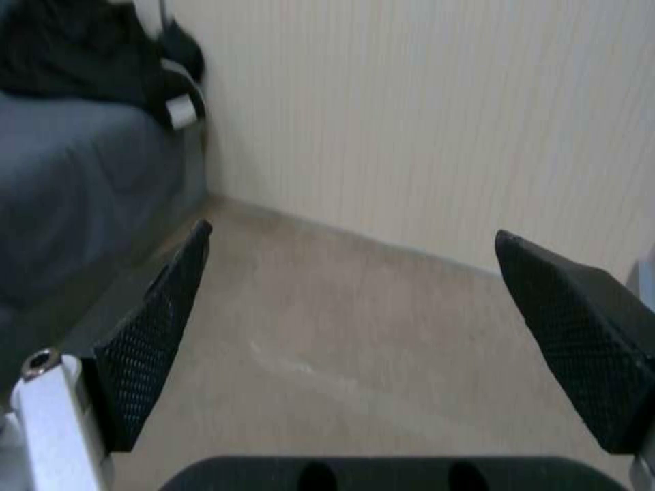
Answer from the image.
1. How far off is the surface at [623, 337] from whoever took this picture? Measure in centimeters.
7 centimetres.
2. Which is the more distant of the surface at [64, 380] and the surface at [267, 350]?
The surface at [267, 350].
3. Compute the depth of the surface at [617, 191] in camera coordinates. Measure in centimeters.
76 centimetres.
